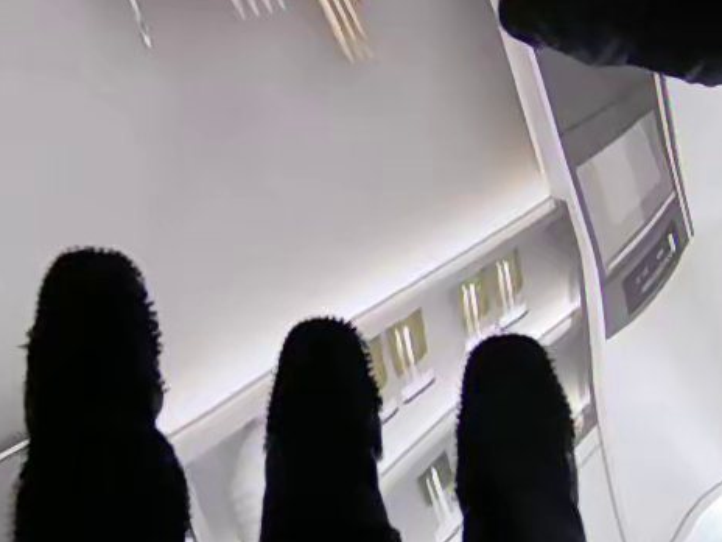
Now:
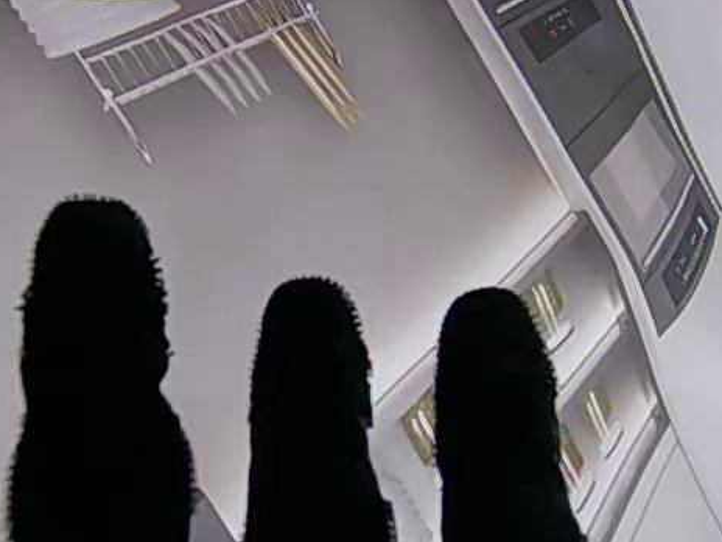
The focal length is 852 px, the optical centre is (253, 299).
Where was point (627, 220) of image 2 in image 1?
[603, 220]
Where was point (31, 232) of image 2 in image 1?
[15, 87]
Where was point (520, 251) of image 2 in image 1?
[494, 225]
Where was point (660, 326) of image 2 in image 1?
[610, 329]
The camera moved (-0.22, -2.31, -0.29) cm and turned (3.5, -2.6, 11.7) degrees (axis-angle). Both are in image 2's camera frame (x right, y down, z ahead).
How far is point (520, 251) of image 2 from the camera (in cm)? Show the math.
In image 1: (494, 225)
Lens distortion: small
With the camera's turn undone = (494, 225) rotated by (-3.5, 2.6, -11.7) degrees = (520, 225)
Disparity in y = 225 − 251 = -26 px
Pixels from centre = 225 − 299 = -74 px
Depth = (focal length × move down − pixels from centre × move ahead) ÷ disparity = (852 × (-2.31) − (-74) × (-0.29)) ÷ (-26) = (-1968.12 − 21.46) ÷ (-26) = -1989.58 ÷ (-26) = 76.5 cm
